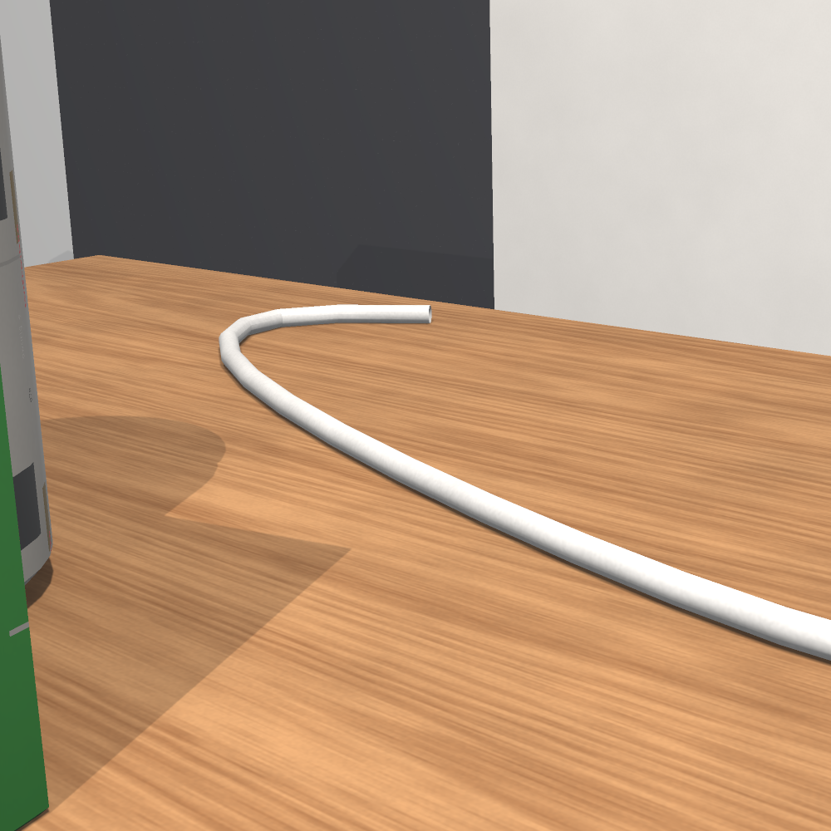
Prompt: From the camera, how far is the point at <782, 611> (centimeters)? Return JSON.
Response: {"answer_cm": 20.2}

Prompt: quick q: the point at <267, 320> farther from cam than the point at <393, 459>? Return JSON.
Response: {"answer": true}

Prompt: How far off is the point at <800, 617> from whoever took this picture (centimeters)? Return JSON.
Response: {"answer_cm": 19.9}

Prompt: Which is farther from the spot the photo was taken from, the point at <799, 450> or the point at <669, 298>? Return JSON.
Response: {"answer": "point at <669, 298>"}

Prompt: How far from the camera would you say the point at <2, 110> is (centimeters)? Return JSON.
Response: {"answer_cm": 21.1}

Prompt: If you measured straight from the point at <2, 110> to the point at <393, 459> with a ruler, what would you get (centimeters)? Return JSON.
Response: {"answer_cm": 10.4}

